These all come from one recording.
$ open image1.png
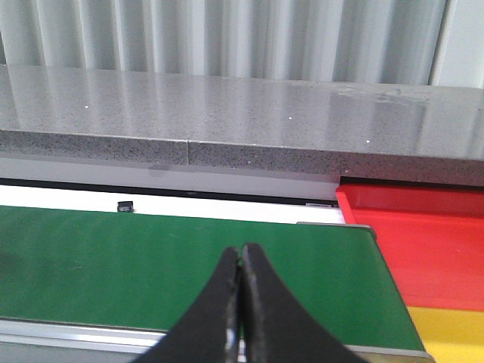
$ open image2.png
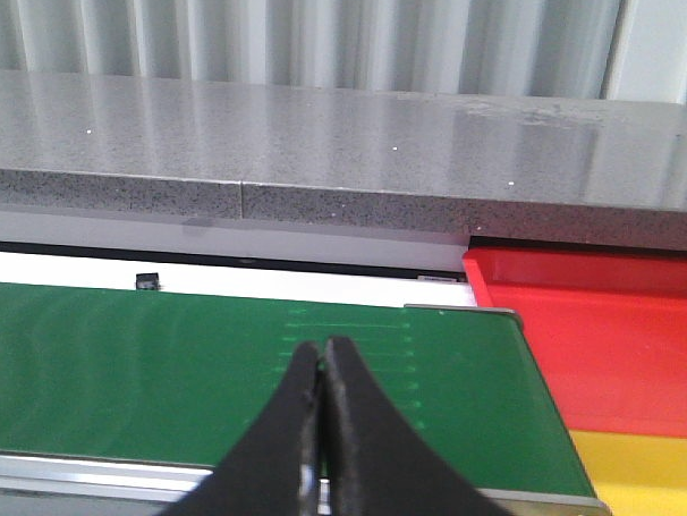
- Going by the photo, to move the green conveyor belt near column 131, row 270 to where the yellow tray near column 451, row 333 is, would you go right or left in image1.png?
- right
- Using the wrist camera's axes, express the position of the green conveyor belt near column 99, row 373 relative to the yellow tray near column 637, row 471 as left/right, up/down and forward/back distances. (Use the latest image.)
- left 31.0 centimeters, up 6.3 centimeters and back 2.3 centimeters
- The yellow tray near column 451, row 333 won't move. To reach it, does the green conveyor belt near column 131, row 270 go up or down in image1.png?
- down
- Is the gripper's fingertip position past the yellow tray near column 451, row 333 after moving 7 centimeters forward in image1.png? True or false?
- false
